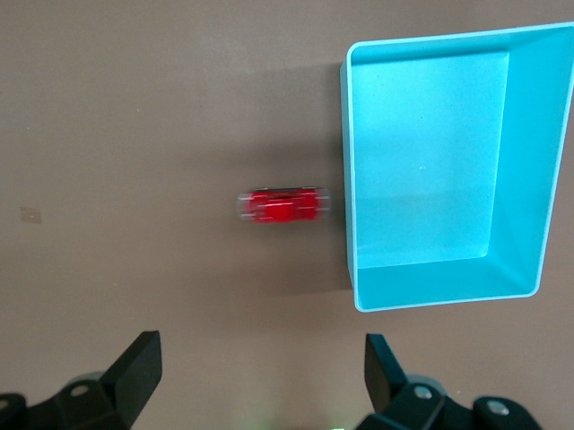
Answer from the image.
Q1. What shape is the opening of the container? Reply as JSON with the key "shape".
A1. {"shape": "rectangle"}

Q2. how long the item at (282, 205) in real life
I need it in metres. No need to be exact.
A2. 0.13 meters.

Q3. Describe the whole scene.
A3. An open, empty light blue container sits on a plain brownish surface, with a small red item that has clear ends lying to its left. Two black gripper fingers reach in from the bottom edge of the photo.

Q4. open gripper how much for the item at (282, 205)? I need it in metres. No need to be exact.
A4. 0.05 meters.

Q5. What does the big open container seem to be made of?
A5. Smooth plastic

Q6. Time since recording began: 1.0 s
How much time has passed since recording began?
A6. 1.0 s has passed since recording began.

